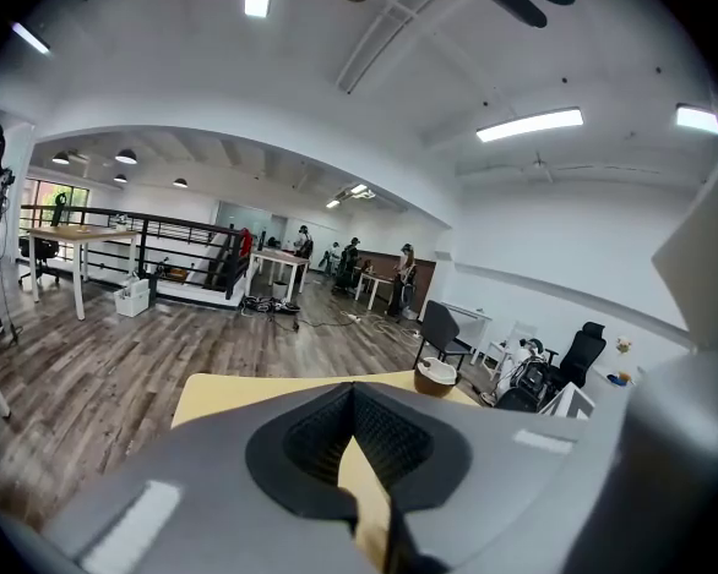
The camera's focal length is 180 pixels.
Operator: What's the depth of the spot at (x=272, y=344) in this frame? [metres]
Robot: 1.67
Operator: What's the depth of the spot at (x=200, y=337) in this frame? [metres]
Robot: 1.33
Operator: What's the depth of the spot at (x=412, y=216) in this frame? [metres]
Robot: 5.14
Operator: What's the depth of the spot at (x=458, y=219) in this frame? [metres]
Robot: 3.63
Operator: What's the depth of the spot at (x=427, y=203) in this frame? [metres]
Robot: 3.17
